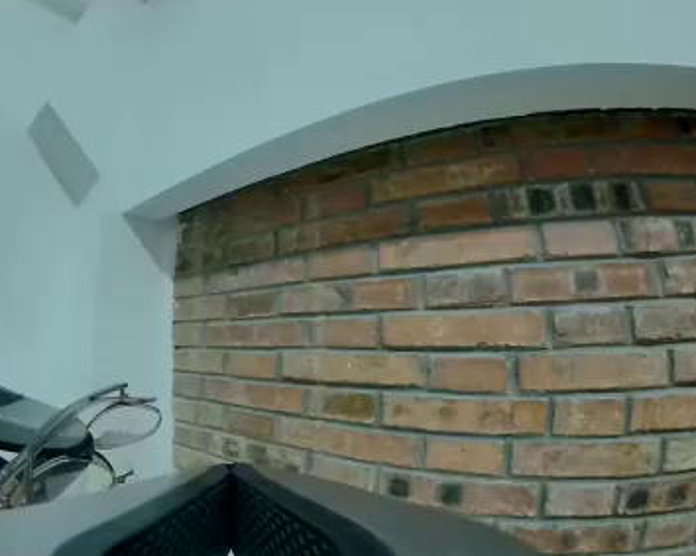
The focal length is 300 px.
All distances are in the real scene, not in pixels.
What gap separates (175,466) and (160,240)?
0.570m

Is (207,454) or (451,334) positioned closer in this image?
(451,334)

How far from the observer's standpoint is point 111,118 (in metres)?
0.543

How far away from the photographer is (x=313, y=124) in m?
0.413

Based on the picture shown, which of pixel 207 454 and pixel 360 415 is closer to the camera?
pixel 360 415

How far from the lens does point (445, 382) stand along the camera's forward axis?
432 millimetres

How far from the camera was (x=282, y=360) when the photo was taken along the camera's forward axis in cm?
51.0

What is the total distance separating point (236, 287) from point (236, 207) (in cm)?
18.5

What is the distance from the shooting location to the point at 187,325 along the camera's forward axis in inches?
23.62

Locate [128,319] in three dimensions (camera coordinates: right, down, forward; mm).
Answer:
(-474, 82, 523)

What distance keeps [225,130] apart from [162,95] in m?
0.272

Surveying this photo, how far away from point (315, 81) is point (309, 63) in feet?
0.136

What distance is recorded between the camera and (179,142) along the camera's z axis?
487 mm

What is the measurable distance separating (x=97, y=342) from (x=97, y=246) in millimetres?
219

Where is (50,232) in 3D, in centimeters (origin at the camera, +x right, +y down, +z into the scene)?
(-60.2, -12.4, 41.5)

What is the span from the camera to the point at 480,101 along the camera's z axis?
1.346ft

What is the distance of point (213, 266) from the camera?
0.610 meters

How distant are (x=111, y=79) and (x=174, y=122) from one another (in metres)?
0.366

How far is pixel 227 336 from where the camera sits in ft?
1.827

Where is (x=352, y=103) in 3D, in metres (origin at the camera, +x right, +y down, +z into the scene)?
(0.018, -0.236, 0.394)
